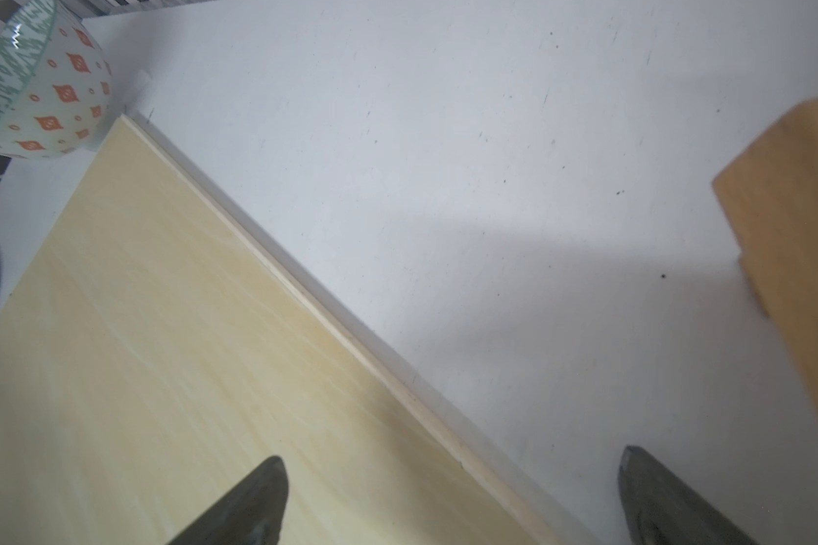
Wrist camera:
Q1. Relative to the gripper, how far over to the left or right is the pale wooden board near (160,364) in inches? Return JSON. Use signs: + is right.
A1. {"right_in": -5.8}

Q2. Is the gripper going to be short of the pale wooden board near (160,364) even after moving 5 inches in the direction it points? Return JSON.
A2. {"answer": false}

